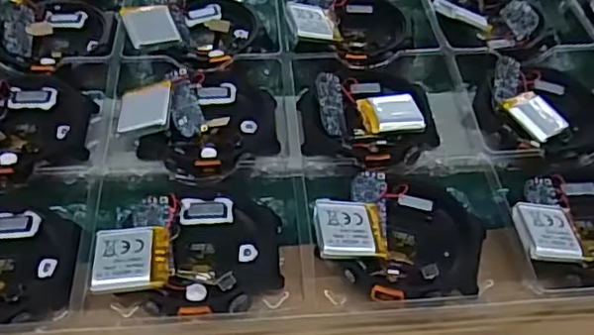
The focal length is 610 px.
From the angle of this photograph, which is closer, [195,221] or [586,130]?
[195,221]

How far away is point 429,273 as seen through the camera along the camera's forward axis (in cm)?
19.6

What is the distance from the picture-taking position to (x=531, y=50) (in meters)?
0.280

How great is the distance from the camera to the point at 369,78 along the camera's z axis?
262 millimetres

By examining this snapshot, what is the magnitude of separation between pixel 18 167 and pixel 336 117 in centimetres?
12.2

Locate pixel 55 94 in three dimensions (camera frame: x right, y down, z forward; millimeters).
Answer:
(-99, -30, 250)

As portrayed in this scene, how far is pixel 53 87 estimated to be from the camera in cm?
25.2

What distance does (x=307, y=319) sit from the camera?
0.202m

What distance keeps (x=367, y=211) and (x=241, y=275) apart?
48 millimetres

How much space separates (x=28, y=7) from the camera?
27.9cm

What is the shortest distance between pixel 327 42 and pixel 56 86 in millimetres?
116

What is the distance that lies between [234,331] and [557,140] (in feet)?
0.473

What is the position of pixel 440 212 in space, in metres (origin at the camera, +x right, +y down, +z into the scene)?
(0.051, 0.016, 0.218)

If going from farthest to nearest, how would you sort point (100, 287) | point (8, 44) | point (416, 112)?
point (8, 44)
point (416, 112)
point (100, 287)

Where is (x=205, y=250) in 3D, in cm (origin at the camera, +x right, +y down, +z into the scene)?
(-3.2, 2.9, 21.1)

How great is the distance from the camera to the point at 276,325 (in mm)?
200

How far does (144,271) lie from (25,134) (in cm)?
9.1

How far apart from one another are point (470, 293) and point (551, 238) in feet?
0.105

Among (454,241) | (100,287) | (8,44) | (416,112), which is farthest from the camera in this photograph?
(8,44)

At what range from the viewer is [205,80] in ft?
0.834

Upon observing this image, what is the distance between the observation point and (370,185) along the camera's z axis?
21.9cm

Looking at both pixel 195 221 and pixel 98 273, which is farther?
pixel 195 221

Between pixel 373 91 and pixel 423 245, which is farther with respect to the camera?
pixel 373 91
